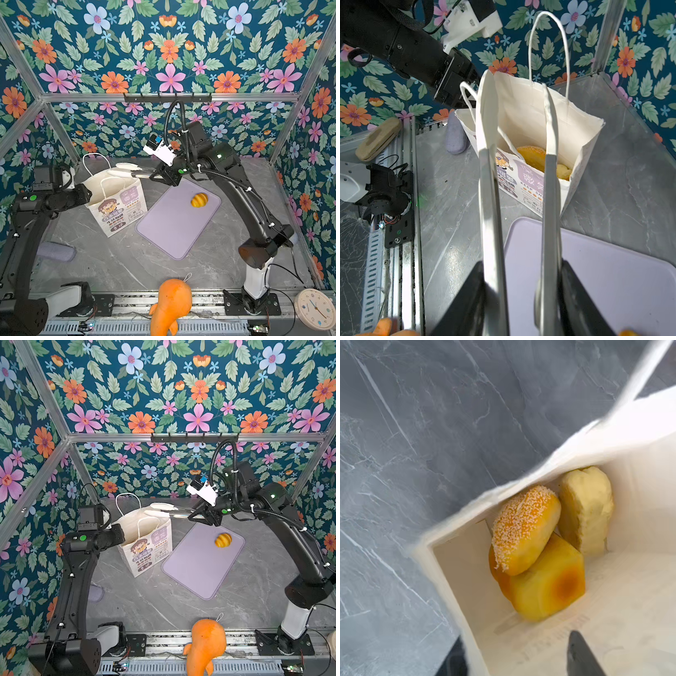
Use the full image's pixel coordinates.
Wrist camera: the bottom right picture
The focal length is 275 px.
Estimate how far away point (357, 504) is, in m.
0.311
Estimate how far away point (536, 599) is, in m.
0.253
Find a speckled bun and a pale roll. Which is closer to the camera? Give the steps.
Speckled bun: at (525, 530), depth ~ 24.3 cm
Pale roll: at (587, 510), depth ~ 27.7 cm
Depths: 24.3 < 27.7
Closer: speckled bun
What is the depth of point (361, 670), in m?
0.287
